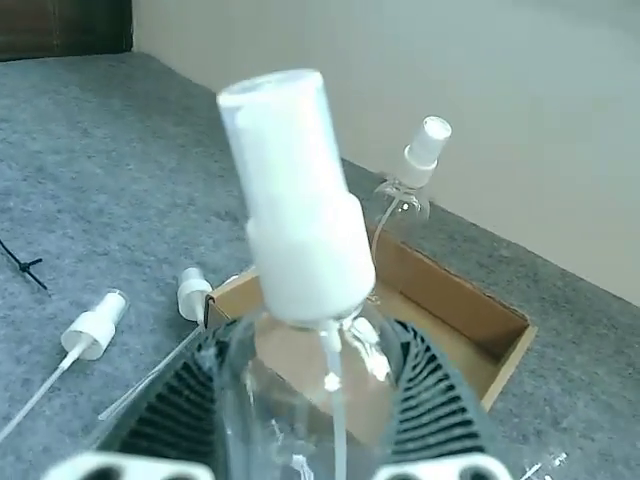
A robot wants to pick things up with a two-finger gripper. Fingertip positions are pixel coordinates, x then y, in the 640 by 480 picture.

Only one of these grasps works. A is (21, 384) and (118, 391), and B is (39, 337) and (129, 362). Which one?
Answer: B

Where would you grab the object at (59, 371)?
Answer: [[50, 330], [133, 342]]

